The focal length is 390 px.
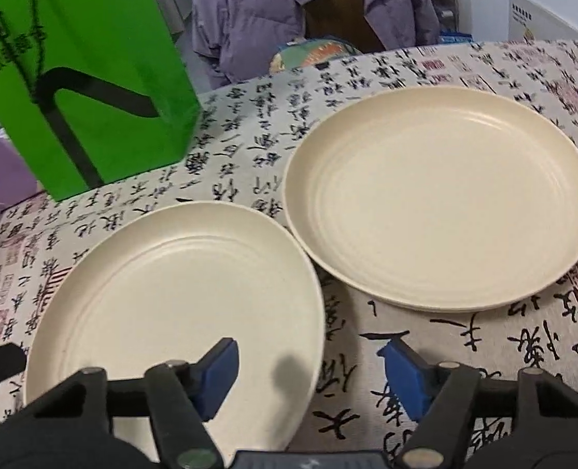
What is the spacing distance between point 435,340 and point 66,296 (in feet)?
0.811

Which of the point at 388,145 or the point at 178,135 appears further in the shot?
the point at 178,135

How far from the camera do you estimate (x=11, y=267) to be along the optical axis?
1.080 ft

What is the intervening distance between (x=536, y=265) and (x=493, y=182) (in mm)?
75

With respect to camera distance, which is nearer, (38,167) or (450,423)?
(450,423)

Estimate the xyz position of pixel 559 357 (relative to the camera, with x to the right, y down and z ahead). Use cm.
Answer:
(13.8, 6.1, 15.4)

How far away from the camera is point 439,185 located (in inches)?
9.85

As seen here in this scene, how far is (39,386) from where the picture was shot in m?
0.202

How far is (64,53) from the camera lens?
0.861 feet

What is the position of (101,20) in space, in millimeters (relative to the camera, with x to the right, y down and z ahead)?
(-152, -173, 248)

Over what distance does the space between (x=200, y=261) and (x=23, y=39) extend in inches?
10.12

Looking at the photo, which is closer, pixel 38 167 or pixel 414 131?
pixel 414 131

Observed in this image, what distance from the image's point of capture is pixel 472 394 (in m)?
0.072

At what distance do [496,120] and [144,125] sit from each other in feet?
0.968

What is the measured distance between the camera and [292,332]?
0.662 ft

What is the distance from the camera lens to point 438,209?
23.7cm

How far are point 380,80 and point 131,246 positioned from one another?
28.2 cm

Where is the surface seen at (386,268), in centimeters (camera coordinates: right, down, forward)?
(5.6, 1.9, 21.8)

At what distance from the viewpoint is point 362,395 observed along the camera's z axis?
0.175 meters

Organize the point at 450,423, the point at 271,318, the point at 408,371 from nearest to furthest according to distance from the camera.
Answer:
1. the point at 450,423
2. the point at 408,371
3. the point at 271,318

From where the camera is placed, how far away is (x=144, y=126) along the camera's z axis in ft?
1.061

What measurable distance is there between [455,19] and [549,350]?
1.911 meters

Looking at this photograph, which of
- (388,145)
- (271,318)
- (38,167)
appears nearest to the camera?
(271,318)
